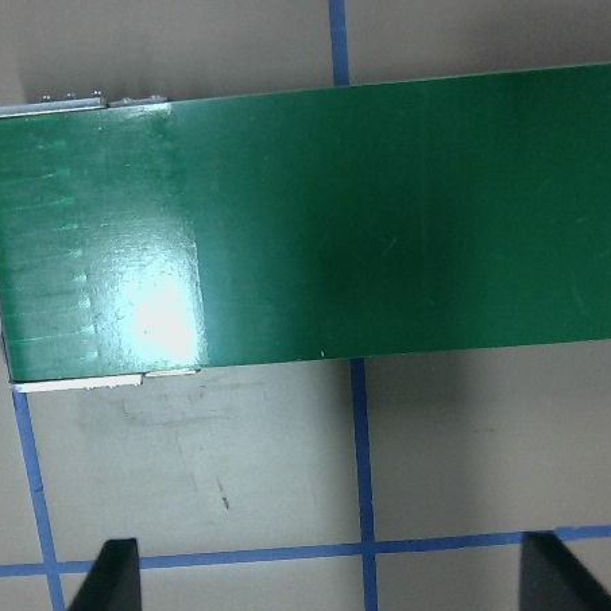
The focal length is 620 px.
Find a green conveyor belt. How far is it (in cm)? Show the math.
Location: (517, 208)
Edges: (337, 89), (359, 355)
Size in the image = sqrt((359 - 337)^2 + (355 - 89)^2) = 267 px
True size ≈ 15.0 cm
Depth = focal length * true size / size in the image = 620 * 15.0 / 267 = 34.8 cm
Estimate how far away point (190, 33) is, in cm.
39.7
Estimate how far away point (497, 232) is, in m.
0.356
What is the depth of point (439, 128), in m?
0.345
